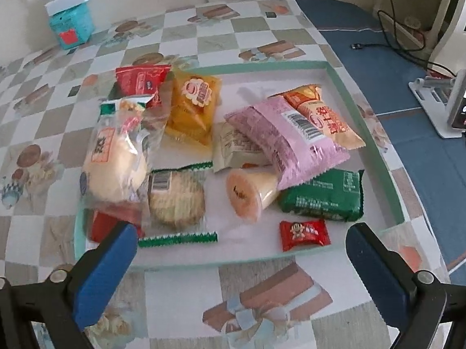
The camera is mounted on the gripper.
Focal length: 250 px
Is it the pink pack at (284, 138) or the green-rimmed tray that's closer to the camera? That would be the pink pack.
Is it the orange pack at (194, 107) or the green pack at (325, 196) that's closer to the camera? That would be the green pack.
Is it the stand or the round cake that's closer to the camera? That would be the round cake.
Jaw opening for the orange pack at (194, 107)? Roughly 4.8 centimetres.
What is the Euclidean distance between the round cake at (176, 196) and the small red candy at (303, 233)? Around 11.3 centimetres.
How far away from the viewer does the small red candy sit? Maybe 19.6 centimetres.
